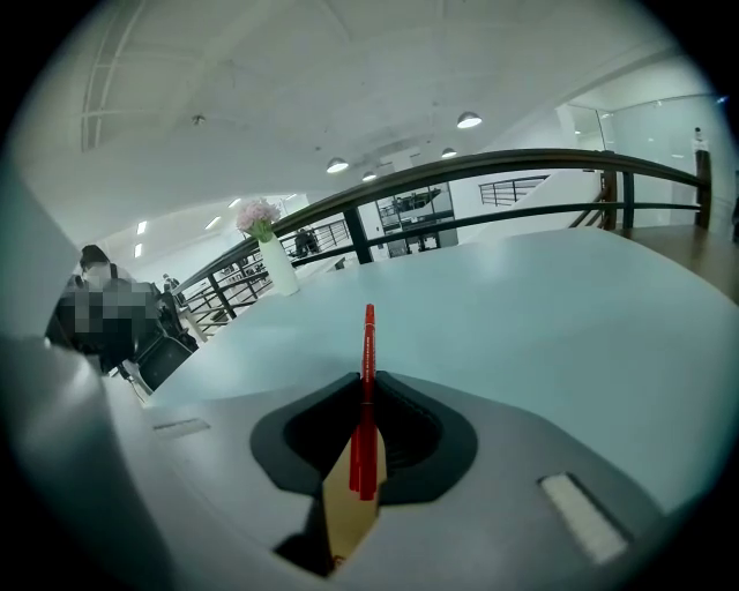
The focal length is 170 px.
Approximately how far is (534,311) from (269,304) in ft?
2.129

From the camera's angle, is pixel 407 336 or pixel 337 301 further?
pixel 337 301

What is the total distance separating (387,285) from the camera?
39.7cm

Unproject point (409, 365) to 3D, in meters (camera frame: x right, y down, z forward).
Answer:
(0.044, 0.086, 0.187)

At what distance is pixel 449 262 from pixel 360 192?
1.467 feet

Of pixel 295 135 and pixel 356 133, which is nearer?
pixel 295 135

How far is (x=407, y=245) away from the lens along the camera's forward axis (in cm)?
757.4

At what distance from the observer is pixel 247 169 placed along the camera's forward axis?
2664mm

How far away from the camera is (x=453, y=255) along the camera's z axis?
444 millimetres

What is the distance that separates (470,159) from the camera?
481 mm

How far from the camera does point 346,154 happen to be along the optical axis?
449.9 cm

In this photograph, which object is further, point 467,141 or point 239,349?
point 467,141

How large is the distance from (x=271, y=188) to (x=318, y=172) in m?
1.897

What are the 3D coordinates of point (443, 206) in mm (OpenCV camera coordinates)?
(3097, -3522, 6692)

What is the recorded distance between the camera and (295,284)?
0.539 m

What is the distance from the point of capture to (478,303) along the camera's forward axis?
0.242 m

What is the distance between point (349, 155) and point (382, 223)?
11.172 feet
